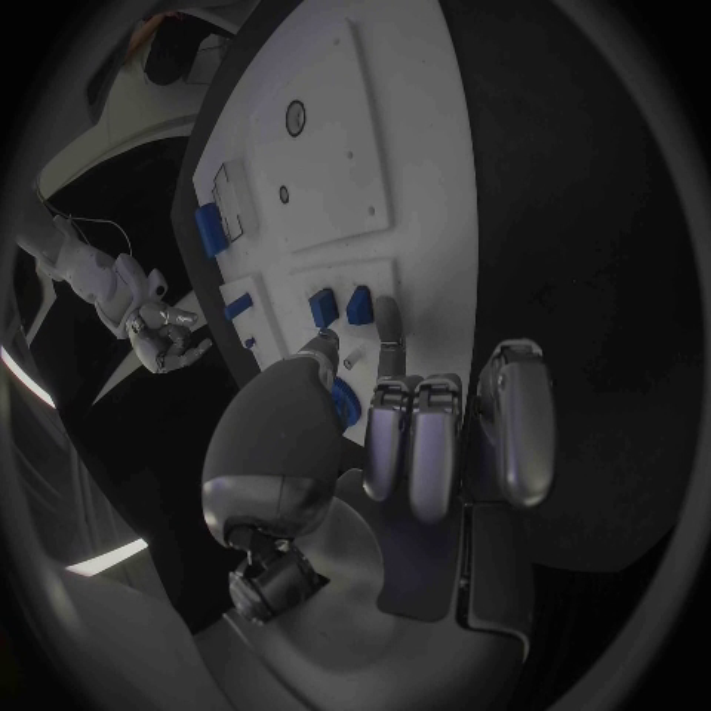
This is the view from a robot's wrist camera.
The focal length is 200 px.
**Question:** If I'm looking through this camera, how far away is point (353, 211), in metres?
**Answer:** 0.116 m.

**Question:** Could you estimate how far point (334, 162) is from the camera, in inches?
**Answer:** 4.1 in.

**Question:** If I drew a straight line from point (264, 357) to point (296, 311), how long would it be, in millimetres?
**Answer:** 170 mm.

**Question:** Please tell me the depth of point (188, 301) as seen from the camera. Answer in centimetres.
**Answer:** 120.7 cm.

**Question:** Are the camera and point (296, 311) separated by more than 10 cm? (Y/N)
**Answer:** Y.

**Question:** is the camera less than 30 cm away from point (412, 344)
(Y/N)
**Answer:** Y.

